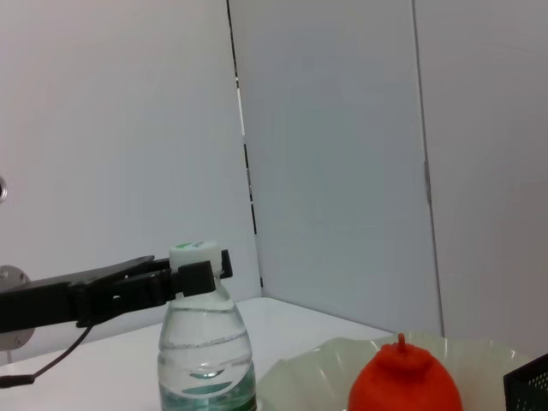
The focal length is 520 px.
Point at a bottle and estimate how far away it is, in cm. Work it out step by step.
Pixel: (206, 360)
Endpoints: (162, 326), (245, 326)
Span in the image = 245 - 162 = 83 px
Physical span ≈ 5.3 cm
Distance from the camera = focal length · physical span / span in the image = 520 · 5.3 / 83 = 33.2 cm
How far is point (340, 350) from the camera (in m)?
0.474
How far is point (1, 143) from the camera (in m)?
0.720
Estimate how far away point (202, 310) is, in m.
0.320
